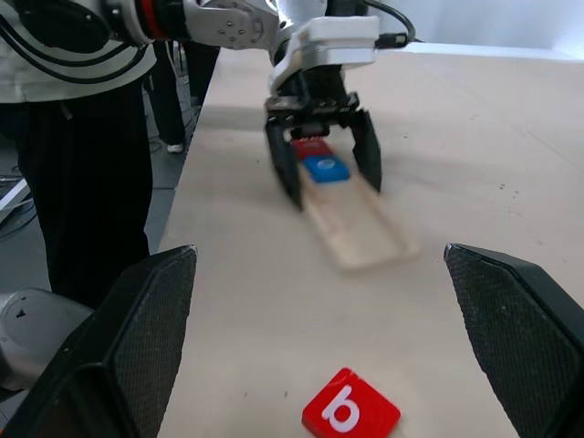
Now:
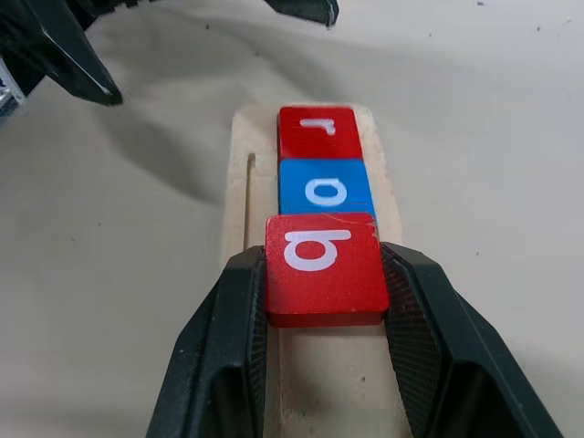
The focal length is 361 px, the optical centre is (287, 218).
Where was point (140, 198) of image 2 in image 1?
[262, 254]
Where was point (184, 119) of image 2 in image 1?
[264, 213]
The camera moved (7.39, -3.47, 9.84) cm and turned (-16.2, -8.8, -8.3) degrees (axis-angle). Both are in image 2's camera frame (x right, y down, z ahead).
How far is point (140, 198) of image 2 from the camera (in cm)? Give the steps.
In image 1: (262, 254)
Lens distortion: small
With the camera's turn undone = (262, 254) rotated by (16.2, 8.8, 8.3) degrees = (320, 151)
Parallax in x = 320 − 140 = 180 px
Pixels from centre = 320 − 287 = 33 px
Depth = (focal length × move right − pixels from centre × move ahead) / parallax = (361 × 7.39 − 33 × 9.84) / 180 = (2667.79 − 324.72) / 180 = 2343.07 / 180 = 13.0 cm
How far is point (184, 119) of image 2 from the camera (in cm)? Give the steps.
In image 1: (264, 213)
Lens distortion: small
With the camera's turn undone = (264, 213) rotated by (16.2, 8.8, 8.3) degrees = (329, 108)
Parallax in x = 329 − 184 = 145 px
Pixels from centre = 329 − 287 = 42 px
Depth = (focal length × move right − pixels from centre × move ahead) / parallax = (361 × 7.39 − 42 × 9.84) / 145 = (2667.79 − 413.28) / 145 = 2254.51 / 145 = 15.5 cm
